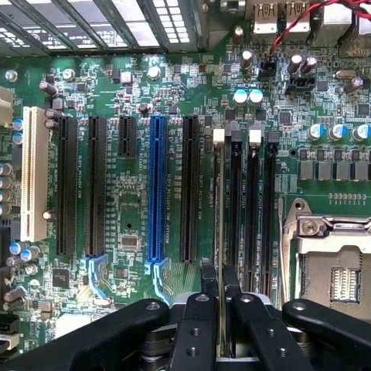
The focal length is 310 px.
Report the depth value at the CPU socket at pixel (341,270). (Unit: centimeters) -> About 17.8 cm.
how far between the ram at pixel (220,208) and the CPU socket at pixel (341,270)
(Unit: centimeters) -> About 8.1 cm.
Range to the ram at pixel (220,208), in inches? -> About 7.3 in.
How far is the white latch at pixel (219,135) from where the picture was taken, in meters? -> About 0.176 m.
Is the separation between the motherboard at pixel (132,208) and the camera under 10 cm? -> No.
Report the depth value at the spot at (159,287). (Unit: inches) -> About 7.3 in.
